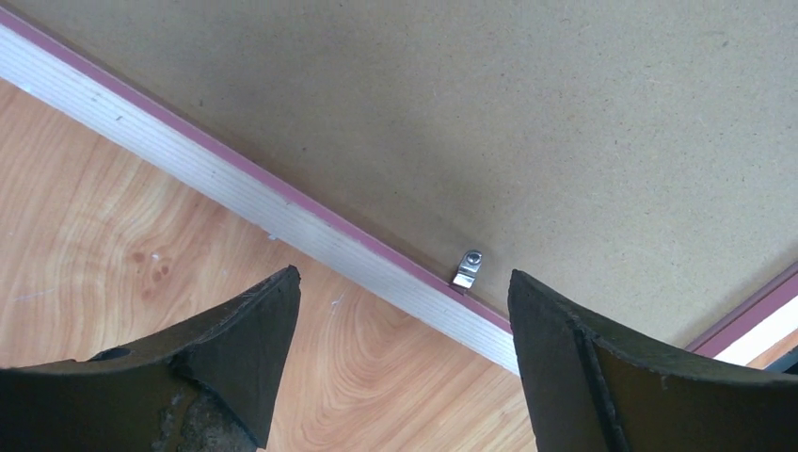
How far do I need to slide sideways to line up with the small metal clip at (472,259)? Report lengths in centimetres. I'd say 2.8 cm right.
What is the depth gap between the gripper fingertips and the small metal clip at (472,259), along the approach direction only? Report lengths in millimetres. Roughly 14 mm ahead of the tips.
